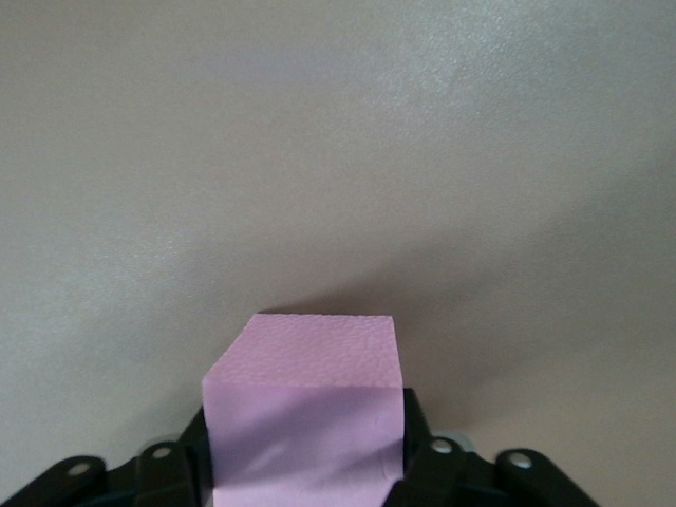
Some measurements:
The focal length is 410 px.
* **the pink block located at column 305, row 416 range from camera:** 12.0 centimeters
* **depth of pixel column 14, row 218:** 17.6 centimeters
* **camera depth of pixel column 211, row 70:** 15.8 centimeters
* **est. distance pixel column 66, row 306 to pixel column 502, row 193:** 19.4 centimeters
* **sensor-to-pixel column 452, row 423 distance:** 17.8 centimeters
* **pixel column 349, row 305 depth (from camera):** 17.1 centimeters
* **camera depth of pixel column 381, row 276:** 16.8 centimeters
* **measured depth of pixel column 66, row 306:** 18.2 centimeters
